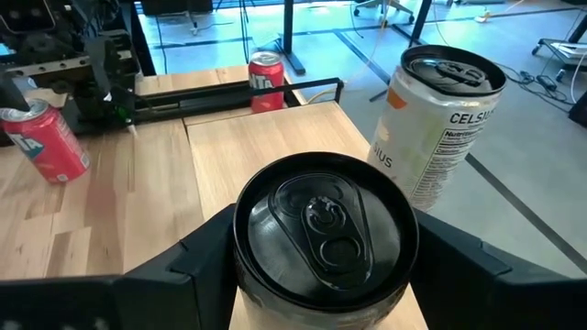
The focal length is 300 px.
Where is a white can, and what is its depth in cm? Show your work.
Location: (447, 83)
Opposite edges: (387, 101), (472, 144)
Apparent size = √((472 − 387)² + (144 − 101)²) = 95 px
Real size ≈ 5.2 cm
Depth = focal length × real size / apparent size = 300 × 5.2 / 95 = 16.4 cm
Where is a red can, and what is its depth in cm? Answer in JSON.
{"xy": [38, 129], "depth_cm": 39.3}
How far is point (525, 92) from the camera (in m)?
2.49
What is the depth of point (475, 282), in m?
0.07
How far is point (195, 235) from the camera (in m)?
0.08
